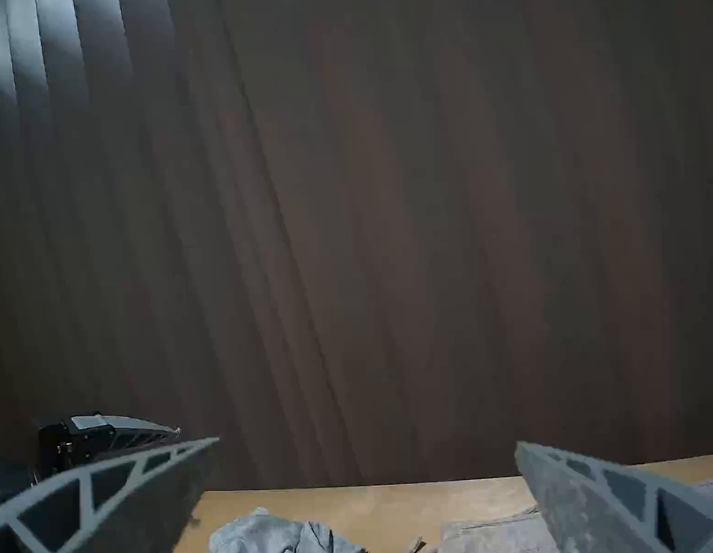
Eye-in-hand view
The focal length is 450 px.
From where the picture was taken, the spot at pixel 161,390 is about 143.3 centimeters away.
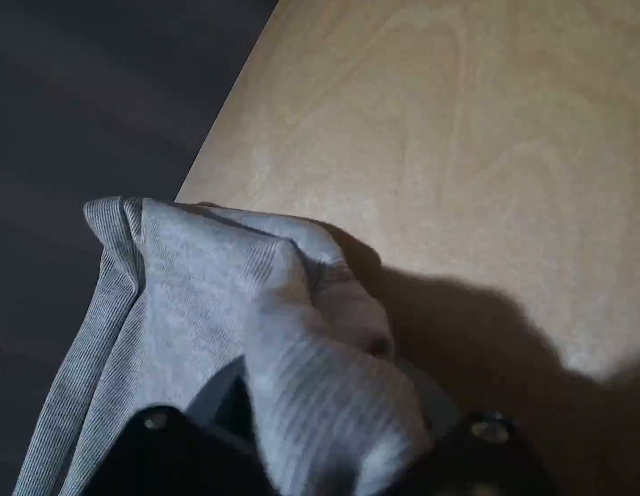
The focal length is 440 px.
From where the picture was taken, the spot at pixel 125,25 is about 62.6 centimeters away.
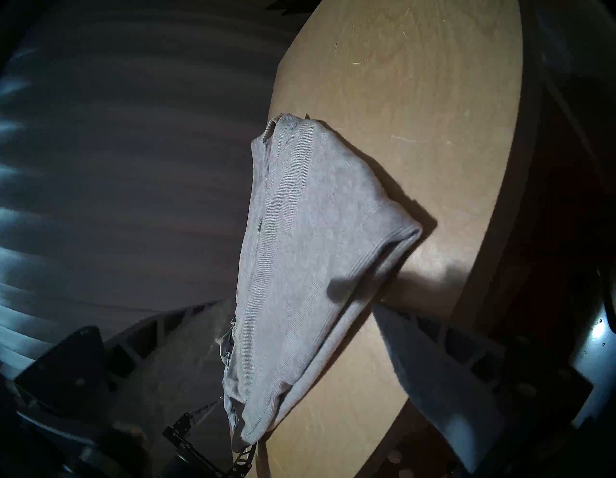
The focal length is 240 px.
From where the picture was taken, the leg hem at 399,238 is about 10.5 centimeters away.
